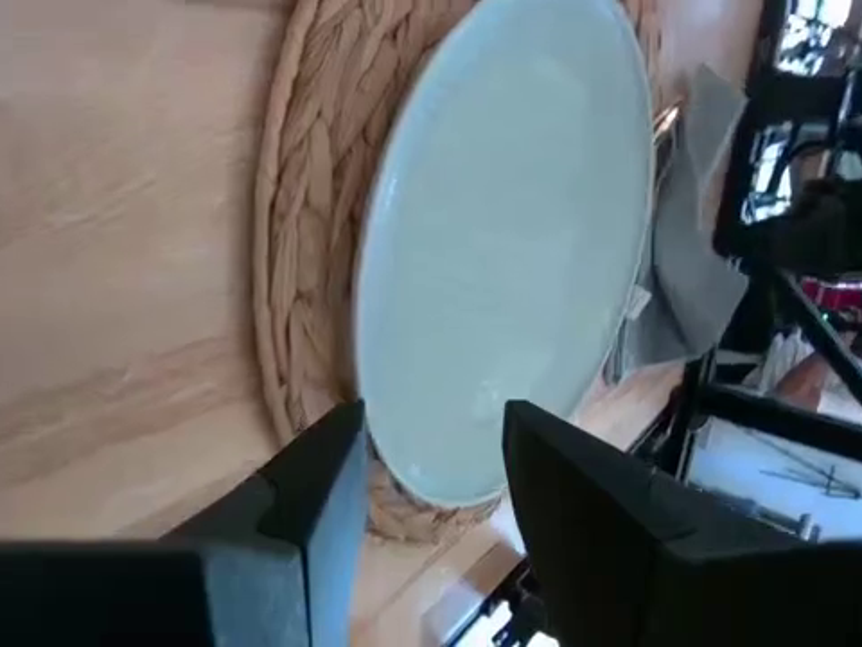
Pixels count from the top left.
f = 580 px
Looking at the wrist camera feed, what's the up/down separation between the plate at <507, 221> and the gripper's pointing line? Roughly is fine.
5 millimetres up.
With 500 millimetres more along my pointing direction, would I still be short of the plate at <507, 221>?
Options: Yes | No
No
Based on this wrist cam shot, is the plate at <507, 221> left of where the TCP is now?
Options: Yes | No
No
